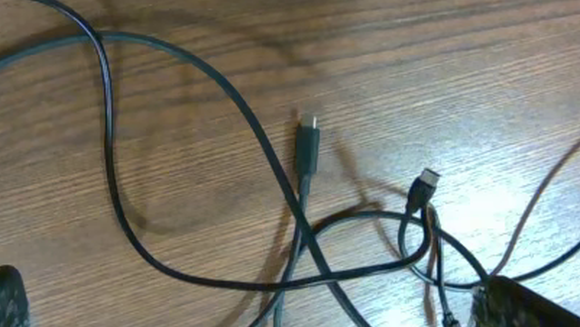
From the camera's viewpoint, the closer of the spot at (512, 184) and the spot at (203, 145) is the spot at (203, 145).
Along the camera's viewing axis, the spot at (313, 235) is 25.4 cm out.
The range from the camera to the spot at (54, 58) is 19.8 cm.
